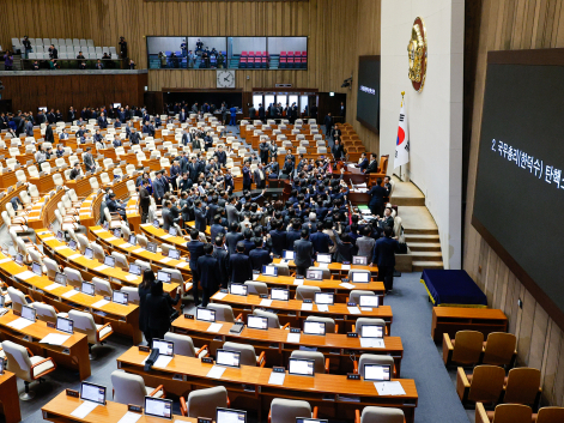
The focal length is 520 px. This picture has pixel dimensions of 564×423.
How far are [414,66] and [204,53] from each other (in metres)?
18.9

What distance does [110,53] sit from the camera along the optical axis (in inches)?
1180

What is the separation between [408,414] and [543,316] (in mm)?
2351

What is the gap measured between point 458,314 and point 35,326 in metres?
6.54

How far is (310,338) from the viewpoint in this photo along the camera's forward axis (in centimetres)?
725

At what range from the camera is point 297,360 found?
6367mm

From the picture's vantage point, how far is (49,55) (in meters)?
27.4

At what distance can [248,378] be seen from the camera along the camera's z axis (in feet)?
20.4

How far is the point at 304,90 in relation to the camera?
102 feet

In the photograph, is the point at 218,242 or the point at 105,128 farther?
the point at 105,128

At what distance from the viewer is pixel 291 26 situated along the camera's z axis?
1191 inches

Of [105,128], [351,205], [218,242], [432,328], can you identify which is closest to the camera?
[432,328]

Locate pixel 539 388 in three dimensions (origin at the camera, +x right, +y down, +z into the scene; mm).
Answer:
(3215, 2215, 6569)

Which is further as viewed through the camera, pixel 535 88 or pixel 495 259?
pixel 495 259

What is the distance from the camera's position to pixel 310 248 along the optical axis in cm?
998

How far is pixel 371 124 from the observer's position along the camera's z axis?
21.2 metres

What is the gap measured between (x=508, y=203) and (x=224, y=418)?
16.5 ft

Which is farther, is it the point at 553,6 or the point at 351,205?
the point at 351,205

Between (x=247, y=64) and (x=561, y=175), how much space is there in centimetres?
2670

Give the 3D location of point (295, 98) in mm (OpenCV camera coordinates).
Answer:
(810, -6975, 32415)

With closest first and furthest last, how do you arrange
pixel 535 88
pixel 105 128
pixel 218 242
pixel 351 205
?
pixel 535 88 < pixel 218 242 < pixel 351 205 < pixel 105 128

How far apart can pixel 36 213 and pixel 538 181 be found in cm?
1206

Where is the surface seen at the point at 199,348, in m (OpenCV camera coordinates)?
(-1.22, 2.01, 7.66)
